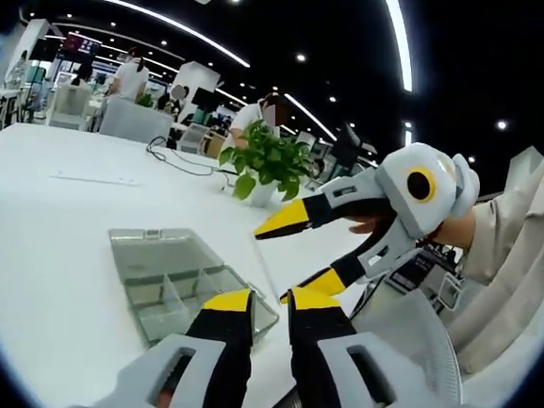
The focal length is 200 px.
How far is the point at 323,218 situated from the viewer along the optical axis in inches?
6.22

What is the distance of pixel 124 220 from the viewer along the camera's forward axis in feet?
1.03

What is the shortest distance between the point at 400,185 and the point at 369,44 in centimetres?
335.1

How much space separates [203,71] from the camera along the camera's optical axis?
14.757 feet

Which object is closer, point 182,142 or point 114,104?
point 114,104

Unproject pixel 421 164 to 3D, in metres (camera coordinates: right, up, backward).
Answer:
(0.112, 0.029, -0.115)

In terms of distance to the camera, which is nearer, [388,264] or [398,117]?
[388,264]

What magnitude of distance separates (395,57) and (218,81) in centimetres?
489.8

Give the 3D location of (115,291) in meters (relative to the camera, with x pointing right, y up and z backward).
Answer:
(-0.200, -0.113, -0.177)

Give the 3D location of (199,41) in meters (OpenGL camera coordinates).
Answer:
(-1.781, 4.001, -3.441)

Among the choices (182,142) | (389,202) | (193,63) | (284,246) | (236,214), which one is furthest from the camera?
(193,63)

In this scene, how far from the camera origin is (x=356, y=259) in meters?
0.14

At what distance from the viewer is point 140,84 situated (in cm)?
159.5

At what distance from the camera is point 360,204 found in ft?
0.55

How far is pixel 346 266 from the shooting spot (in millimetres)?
141

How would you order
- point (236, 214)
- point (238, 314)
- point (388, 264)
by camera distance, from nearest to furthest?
point (238, 314), point (388, 264), point (236, 214)

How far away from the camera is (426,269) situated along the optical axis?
6.475 feet

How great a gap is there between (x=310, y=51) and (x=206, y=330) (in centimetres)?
421.7

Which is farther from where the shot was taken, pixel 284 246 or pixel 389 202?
pixel 284 246

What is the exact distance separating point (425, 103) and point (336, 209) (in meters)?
4.10

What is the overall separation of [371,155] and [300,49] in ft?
12.32

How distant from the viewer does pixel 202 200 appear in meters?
0.59

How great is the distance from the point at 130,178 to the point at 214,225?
0.993ft
